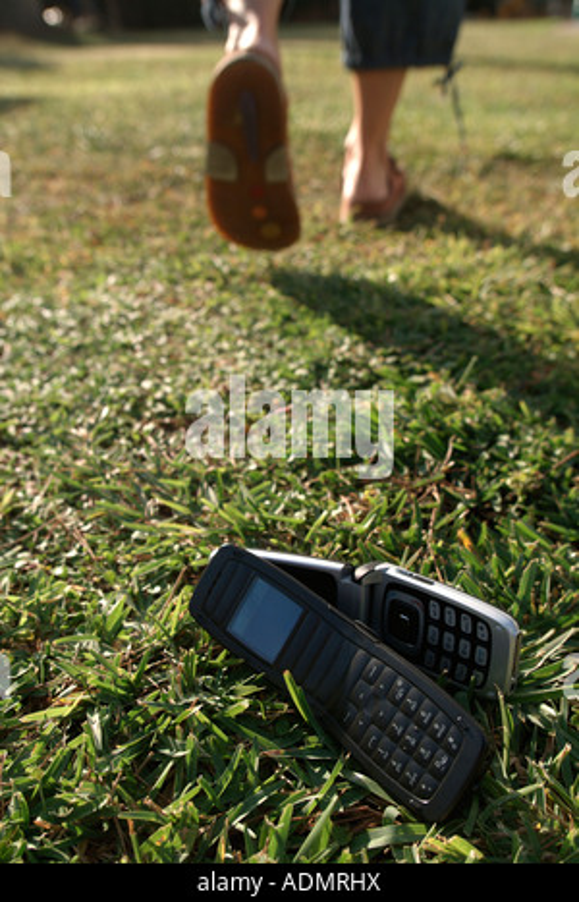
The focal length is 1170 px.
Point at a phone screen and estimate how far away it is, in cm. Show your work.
Position in the image: (265, 619)
Opposite edges: (261, 657), (267, 582)
Span in the image = √((267 - 261)² + (657 - 582)²) = 75 px
Actual span ≈ 3.6 cm
Distance = focal length × actual span / span in the image = 1170 × 3.6 / 75 = 56.2 cm
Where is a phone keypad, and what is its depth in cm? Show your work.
Position in the image: (400, 729)
Opposite edges: (358, 676), (442, 779)
Span in the image = √((442 - 358)² + (779 - 676)²) = 133 px
Actual span ≈ 5.8 cm
Distance = focal length × actual span / span in the image = 1170 × 5.8 / 133 = 51.0 cm
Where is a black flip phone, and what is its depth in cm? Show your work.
Position in the image: (346, 680)
Opposite edges: (211, 564), (469, 785)
Span in the image = √((469 - 211)² + (785 - 564)²) = 340 px
Actual span ≈ 15.4 cm
Distance = focal length × actual span / span in the image = 1170 × 15.4 / 340 = 53.0 cm
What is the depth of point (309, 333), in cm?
82.5
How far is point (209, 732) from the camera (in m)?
0.553
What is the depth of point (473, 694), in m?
0.549
